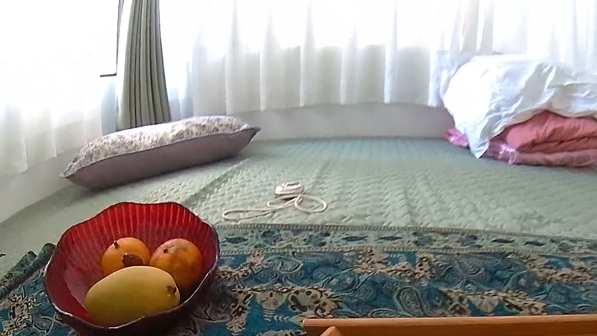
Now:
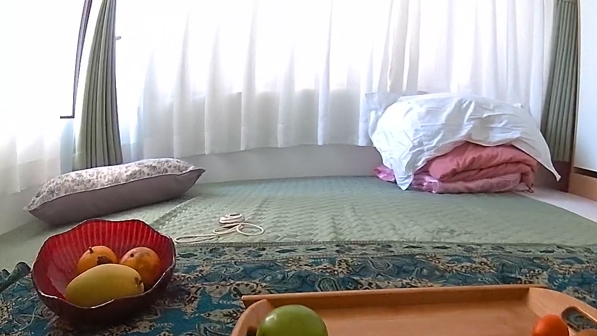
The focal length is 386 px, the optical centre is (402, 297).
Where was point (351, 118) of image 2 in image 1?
[420, 76]
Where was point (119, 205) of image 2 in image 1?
[165, 167]
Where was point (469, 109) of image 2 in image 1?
[550, 75]
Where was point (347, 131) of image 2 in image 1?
[416, 90]
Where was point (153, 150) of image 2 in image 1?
[204, 105]
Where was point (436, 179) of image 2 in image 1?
[514, 149]
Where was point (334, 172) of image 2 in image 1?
[401, 133]
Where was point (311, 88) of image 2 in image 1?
[377, 44]
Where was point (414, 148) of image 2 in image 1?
[491, 113]
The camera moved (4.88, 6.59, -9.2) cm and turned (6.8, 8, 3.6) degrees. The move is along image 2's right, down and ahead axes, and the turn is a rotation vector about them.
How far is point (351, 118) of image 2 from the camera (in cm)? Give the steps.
Match in image 1: (420, 76)
Lens distortion: too large to triangulate
Estimated depth ~ 157.2 cm
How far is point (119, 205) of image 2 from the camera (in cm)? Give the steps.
Match in image 1: (165, 167)
Lens distortion: too large to triangulate
Estimated depth ~ 101.0 cm
